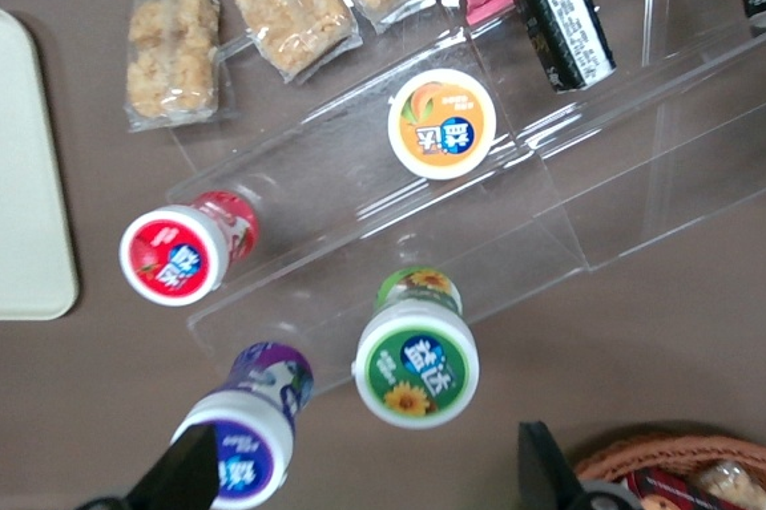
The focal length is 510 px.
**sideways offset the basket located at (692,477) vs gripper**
Right by 26.5 cm.

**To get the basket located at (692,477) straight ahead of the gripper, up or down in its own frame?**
Down.

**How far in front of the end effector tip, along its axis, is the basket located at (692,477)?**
Roughly 27.8 cm.

